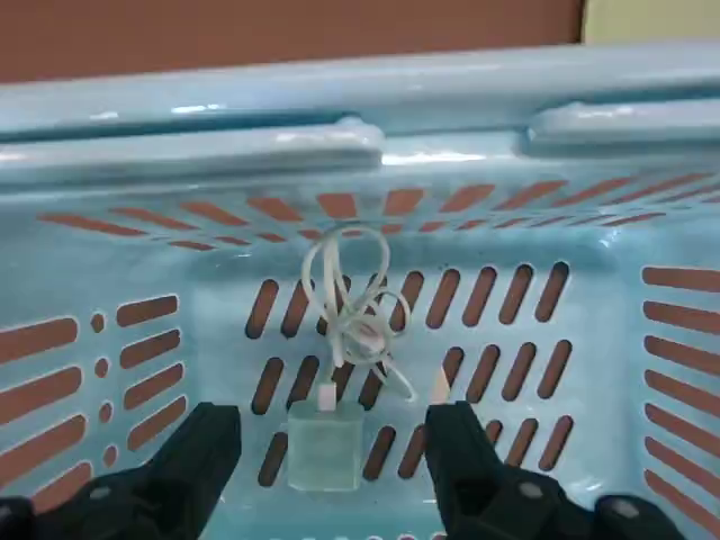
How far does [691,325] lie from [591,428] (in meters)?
0.092

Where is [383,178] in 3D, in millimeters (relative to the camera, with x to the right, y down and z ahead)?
(5, -23, 102)

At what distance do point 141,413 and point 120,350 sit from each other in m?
0.034

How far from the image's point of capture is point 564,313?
0.262 m

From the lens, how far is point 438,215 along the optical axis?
168 mm

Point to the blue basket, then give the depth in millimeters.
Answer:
(561, 264), 261 millimeters

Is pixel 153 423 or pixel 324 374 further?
pixel 324 374

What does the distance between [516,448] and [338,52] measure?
261mm

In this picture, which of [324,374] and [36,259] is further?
[324,374]

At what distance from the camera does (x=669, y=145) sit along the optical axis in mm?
90

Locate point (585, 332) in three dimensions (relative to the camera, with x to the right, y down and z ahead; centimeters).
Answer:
(13.5, 3.5, 26.3)

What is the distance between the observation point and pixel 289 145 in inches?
3.38

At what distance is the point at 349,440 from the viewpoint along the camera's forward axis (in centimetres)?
24.0

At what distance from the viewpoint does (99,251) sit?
16.7cm

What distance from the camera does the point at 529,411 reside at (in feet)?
0.872

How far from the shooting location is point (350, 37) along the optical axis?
0.823 feet

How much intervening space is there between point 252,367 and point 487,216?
167 millimetres

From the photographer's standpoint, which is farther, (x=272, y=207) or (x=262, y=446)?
(x=262, y=446)
